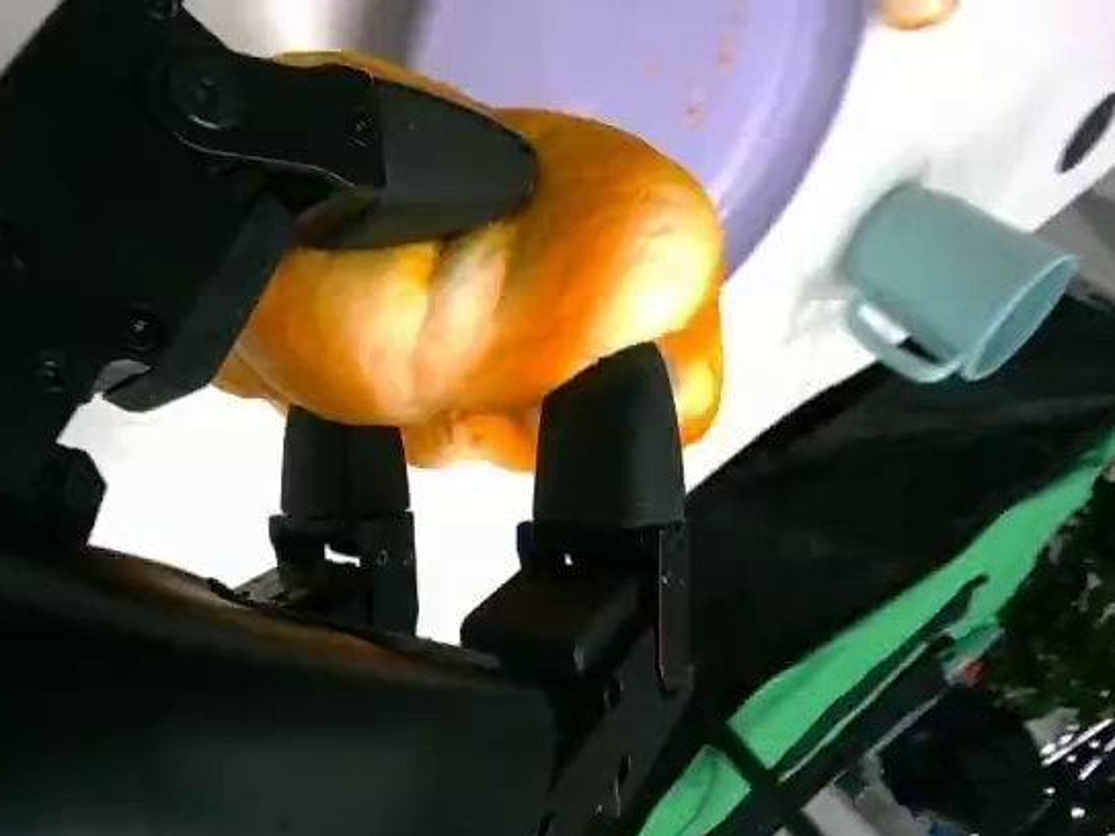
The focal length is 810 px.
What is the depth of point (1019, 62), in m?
0.423
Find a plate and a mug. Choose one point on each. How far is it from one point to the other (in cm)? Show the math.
Plate: at (736, 85), depth ≈ 29.1 cm
Mug: at (951, 278), depth ≈ 40.3 cm
Offset across the image ≈ 13.7 cm
Depth offset = 40.3 - 29.1 = 11.2 cm
Straight-line distance = √(offset across the image² + depth offset²) = √(13.7² + 11.2²) = 17.7 cm
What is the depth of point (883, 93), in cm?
36.1
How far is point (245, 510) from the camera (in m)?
0.286
